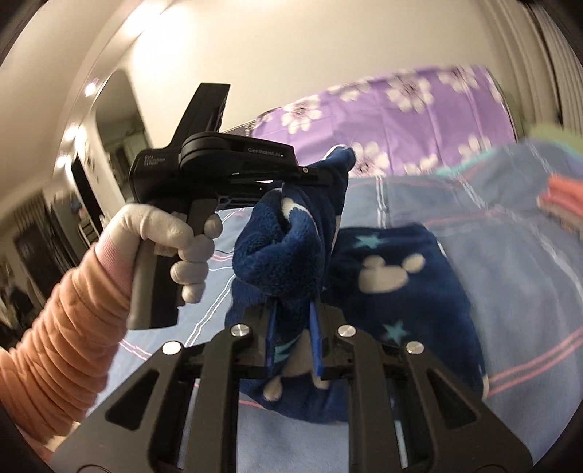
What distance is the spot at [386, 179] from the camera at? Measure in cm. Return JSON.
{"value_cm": 69}

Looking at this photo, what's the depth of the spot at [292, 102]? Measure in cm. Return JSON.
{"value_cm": 112}

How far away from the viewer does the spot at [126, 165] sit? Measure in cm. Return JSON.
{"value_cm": 308}

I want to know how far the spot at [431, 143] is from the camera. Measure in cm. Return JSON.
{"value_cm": 80}

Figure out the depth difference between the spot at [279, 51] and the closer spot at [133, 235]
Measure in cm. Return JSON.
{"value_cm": 86}

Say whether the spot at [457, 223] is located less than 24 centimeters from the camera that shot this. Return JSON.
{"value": false}

